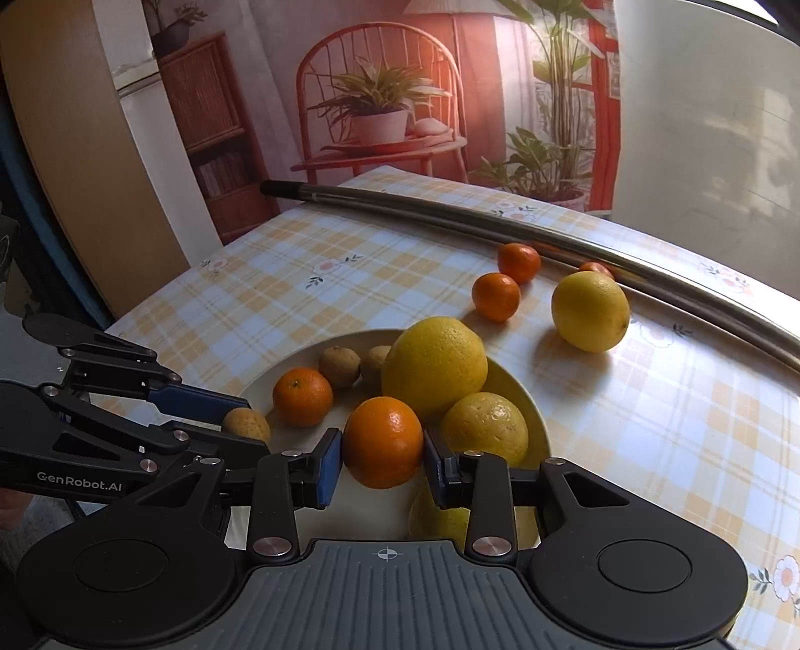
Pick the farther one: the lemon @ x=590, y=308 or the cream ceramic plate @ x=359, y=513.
the lemon

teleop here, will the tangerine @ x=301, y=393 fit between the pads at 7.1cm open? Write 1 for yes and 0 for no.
1

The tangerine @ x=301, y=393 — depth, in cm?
22.0cm

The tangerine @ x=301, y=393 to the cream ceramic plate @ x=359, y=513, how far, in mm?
79mm

